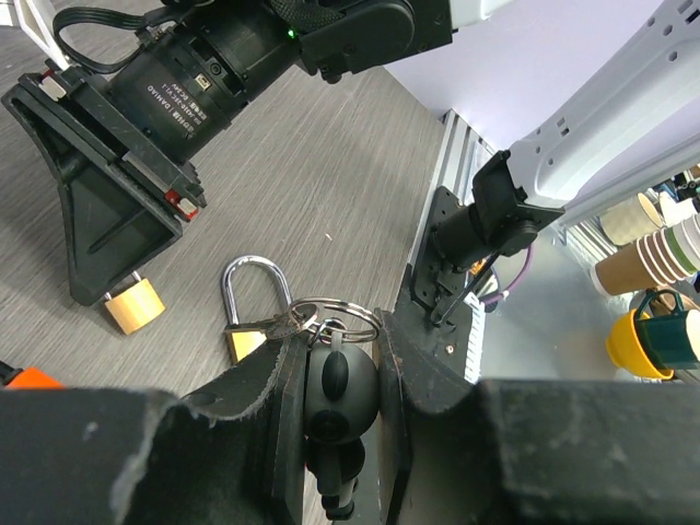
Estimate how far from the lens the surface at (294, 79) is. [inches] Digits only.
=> 19.8
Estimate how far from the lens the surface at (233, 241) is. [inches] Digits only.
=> 14.1
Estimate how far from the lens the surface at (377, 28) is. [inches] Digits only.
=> 8.0
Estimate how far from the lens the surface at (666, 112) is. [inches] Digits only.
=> 12.2
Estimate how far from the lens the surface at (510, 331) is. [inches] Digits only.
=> 21.7
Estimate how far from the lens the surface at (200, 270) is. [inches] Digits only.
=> 13.0
